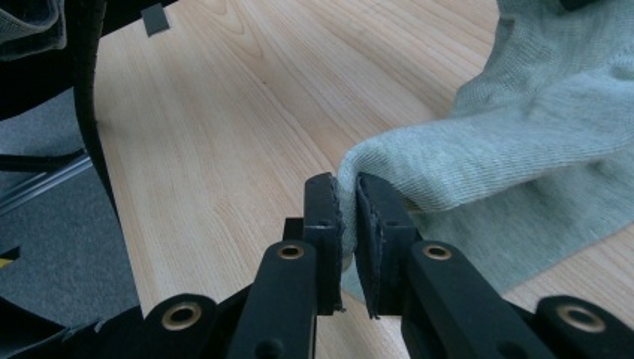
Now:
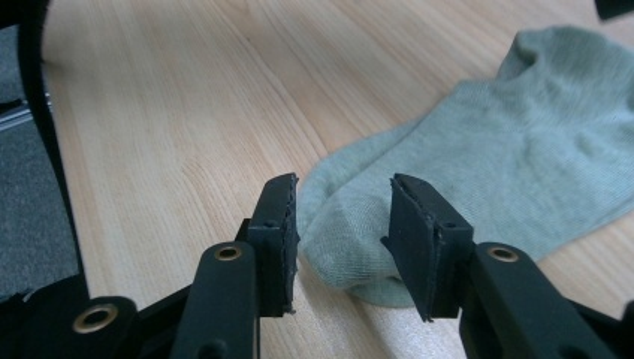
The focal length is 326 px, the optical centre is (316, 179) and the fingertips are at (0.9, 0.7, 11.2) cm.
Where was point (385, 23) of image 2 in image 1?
[389, 49]
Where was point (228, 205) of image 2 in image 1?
[255, 238]
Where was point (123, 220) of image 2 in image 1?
[168, 258]
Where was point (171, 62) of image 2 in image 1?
[199, 112]
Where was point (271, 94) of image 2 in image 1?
[288, 132]
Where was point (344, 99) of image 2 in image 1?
[354, 128]
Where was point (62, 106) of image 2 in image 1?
[114, 163]
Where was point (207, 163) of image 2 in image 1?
[235, 201]
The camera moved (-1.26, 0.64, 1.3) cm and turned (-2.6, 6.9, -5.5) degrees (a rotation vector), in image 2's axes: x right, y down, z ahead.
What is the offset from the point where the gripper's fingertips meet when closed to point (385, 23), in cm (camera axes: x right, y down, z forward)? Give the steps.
Match in image 1: (389, 49)
Lens distortion: small
With the camera's turn undone = (389, 49) rotated by (2.6, -6.9, 5.5) degrees = (362, 40)
Parallax in x = 362 − 385 = -23 px
Pixels from centre = 362 − 316 = 46 px
Depth = (focal length × move right − pixels from centre × move ahead) / parallax = (326 × (-1.26) − 46 × 1.3) / (-23) = (-410.76 − 59.8) / (-23) = -470.56 / (-23) = 20.5 cm
Right of the camera = (x − centre x) × depth / focal length = (385 − 316) × 20.5 / 326 = 4.3 cm
Down from the camera = (y − centre y) × depth / focal length = (23 − 179) × 20.5 / 326 = -9.8 cm
Offset = (right, down, depth) − fingertips = (4.3, -9.8, 20.5) − (0.9, 0.7, 11.2) = (3.4, -10.5, 9.3) cm
Between the fingers? no
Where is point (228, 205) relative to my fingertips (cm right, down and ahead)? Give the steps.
Match in image 1: (255, 238)
Lens distortion: small
With the camera's turn undone = (255, 238) rotated by (2.6, -6.9, 5.5) degrees = (209, 216)
Parallax in x = 209 − 228 = -19 px
Pixels from centre = 209 − 316 = -107 px
Depth = (focal length × move right − pixels from centre × move ahead) / parallax = (326 × (-1.26) − (-107) × 1.3) / (-19) = (-410.76 − (-139.1)) / (-19) = -271.66 / (-19) = 14.3 cm
Right of the camera = (x − centre x) × depth / focal length = (228 − 316) × 14.3 / 326 = -3.9 cm
Down from the camera = (y − centre y) × depth / focal length = (205 − 179) × 14.3 / 326 = 1.1 cm
Offset = (right, down, depth) − fingertips = (-3.9, 1.1, 14.3) − (0.9, 0.7, 11.2) = (-4.8, 0.4, 3.1) cm
Between the fingers? no
